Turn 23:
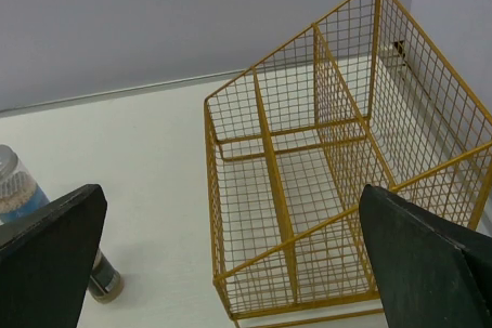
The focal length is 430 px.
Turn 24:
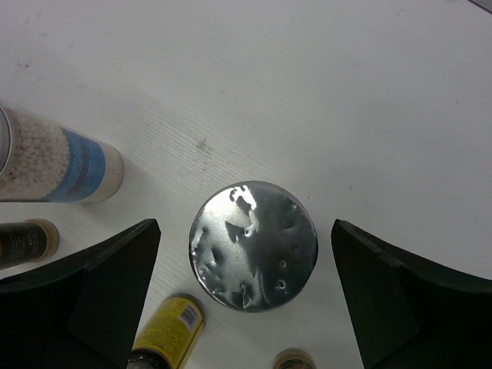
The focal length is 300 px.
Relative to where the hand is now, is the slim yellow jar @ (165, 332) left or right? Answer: I'm going with left.
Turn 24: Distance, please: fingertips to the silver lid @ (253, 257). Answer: Distance is 23 mm.
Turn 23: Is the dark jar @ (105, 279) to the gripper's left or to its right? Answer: Left.
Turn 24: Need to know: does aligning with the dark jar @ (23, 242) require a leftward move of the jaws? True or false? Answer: true
